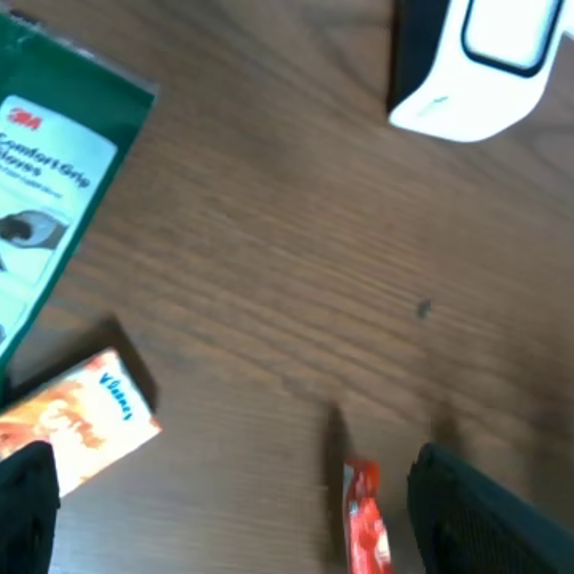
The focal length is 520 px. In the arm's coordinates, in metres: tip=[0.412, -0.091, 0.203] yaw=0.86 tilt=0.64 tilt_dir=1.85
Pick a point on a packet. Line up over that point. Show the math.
Packet: at (86, 413)
Spot straight below the gripper: (93, 372)
Gap right in the image: about -0.002 m
Gap up in the image: about -0.020 m
Image right, in the arm's axes = (cos(yaw), sin(yaw)) = (cos(0.86), sin(0.86)) = (0.652, 0.758)
Image up, in the arm's axes = (-sin(yaw), cos(yaw)) = (-0.758, 0.652)
Move = gap right * image right + gap up * image up = -0.002 * (0.652, 0.758) + (-0.020) * (-0.758, 0.652) = (0.014, -0.015) m
Goal = tip + move = (0.412, -0.091) + (0.014, -0.015) = (0.426, -0.106) m
Distance to move = sqrt(0.014^2 + (-0.015)^2) = 0.021 m
Lined up to begin with (within 0.02 m)? 0.021 >= 0.02, so no
